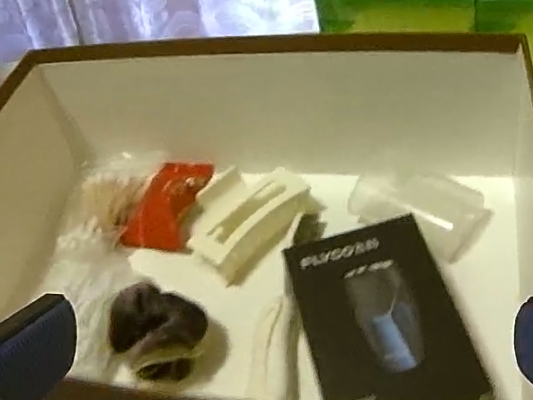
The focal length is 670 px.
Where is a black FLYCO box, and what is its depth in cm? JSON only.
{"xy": [389, 343], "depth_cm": 32.1}
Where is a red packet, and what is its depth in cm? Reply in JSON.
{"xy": [155, 226], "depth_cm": 44.8}
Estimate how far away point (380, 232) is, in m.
0.379
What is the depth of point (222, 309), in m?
0.409
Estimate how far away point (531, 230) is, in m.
0.356
